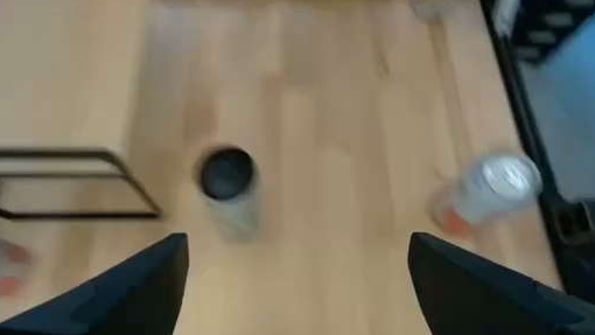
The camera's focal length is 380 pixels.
How far to go forward till I'm level with the can located at (498,186)? (in m) Round it.

Looks like 0.24 metres.

With respect to the gripper, is the can located at (498,186) located on the left or on the right?

The can located at (498,186)? right.

